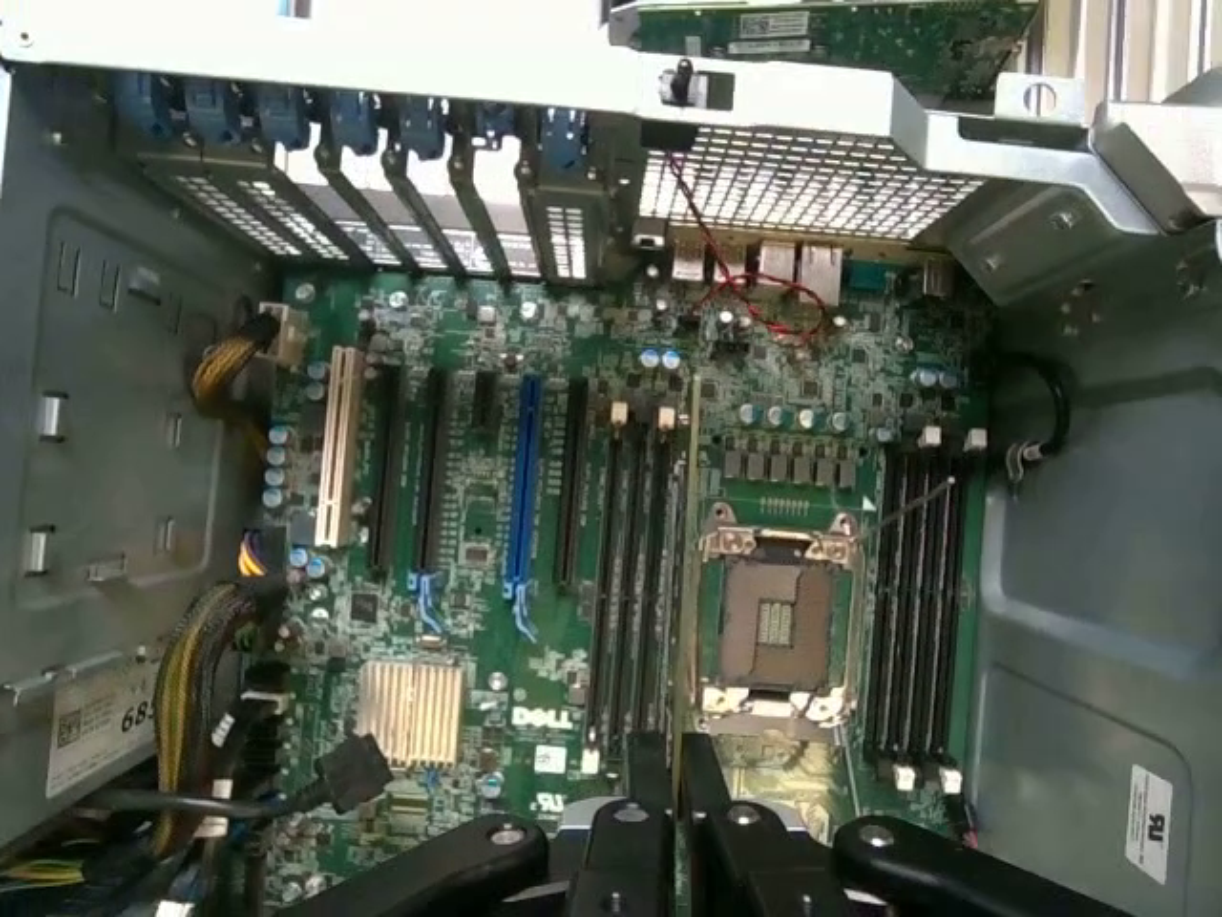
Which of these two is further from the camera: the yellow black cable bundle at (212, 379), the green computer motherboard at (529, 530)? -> the green computer motherboard
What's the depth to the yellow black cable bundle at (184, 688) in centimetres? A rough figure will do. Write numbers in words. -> twenty-five centimetres
